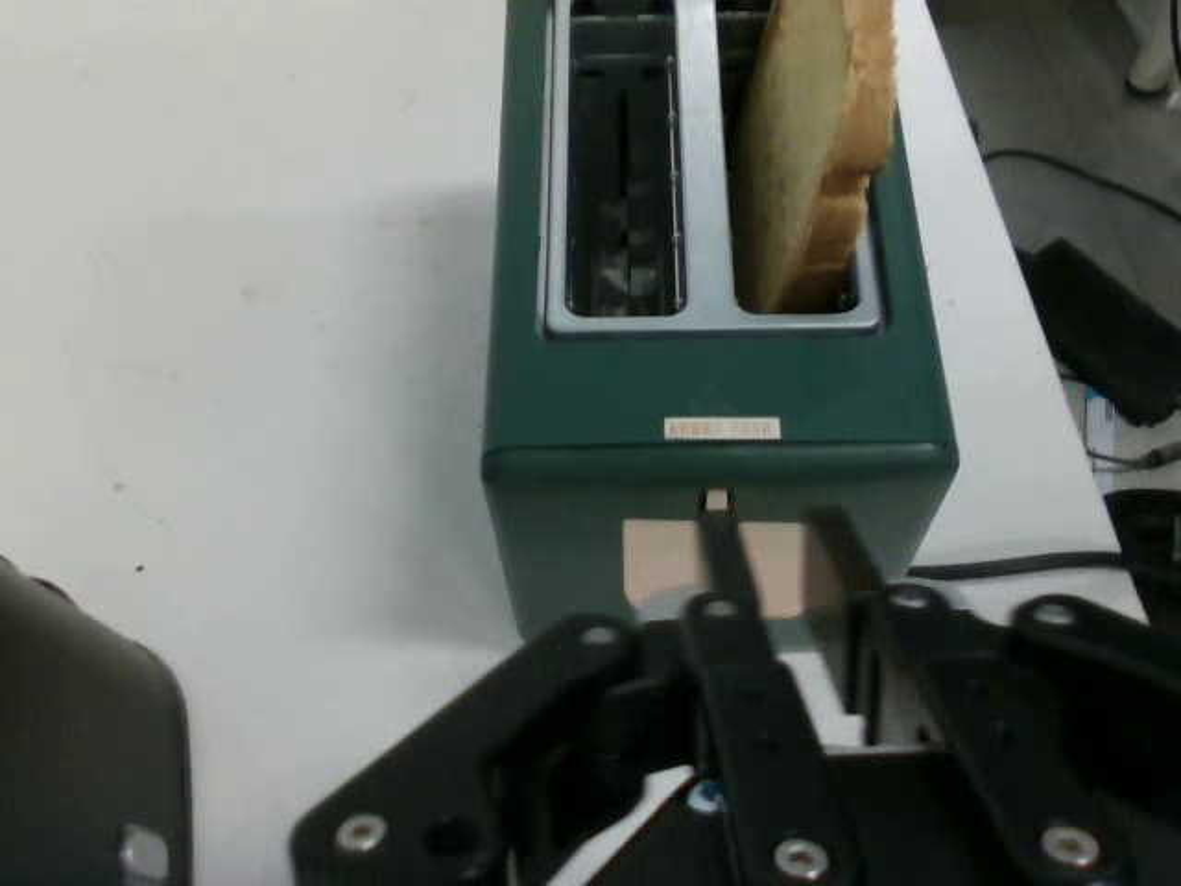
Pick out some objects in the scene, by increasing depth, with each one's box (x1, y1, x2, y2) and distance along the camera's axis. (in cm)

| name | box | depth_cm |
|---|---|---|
| green toaster | [482, 0, 958, 637] | 29.5 |
| bread slice | [731, 0, 897, 312] | 30.6 |
| black cable | [908, 550, 1181, 589] | 42.5 |
| black power adapter | [1017, 240, 1181, 425] | 109.0 |

